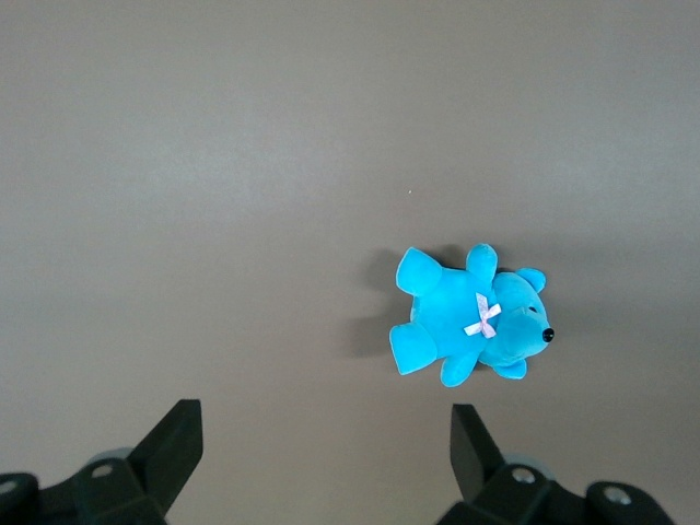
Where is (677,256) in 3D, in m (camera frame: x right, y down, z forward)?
(0.402, -0.015, 0.522)

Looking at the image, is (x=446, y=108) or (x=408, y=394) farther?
(x=408, y=394)

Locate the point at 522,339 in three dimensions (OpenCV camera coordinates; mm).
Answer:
(197, 83, 493)

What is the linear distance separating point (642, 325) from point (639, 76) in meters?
0.30

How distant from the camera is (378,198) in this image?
0.53 metres

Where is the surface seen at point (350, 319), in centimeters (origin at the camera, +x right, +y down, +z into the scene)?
(-0.3, 6.7, 55.5)

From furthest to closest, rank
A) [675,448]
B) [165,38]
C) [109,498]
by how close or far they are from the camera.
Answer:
[675,448]
[165,38]
[109,498]

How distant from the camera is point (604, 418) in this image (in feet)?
1.83

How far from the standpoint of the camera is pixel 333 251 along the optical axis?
1.775ft

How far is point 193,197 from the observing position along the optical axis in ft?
1.76

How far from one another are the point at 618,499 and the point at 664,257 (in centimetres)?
54.7

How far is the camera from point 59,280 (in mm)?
562

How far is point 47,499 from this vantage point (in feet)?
0.32

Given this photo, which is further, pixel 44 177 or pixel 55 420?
pixel 55 420

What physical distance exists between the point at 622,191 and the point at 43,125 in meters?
0.72

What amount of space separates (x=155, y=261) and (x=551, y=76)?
1.767 ft

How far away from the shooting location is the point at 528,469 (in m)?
0.10

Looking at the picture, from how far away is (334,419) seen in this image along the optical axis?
0.58 metres

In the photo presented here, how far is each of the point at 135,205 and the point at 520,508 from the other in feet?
1.86

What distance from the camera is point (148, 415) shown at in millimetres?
608

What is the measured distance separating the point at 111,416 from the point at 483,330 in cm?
52.3

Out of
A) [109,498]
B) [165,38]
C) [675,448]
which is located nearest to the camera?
[109,498]

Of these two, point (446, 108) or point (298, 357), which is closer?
point (446, 108)
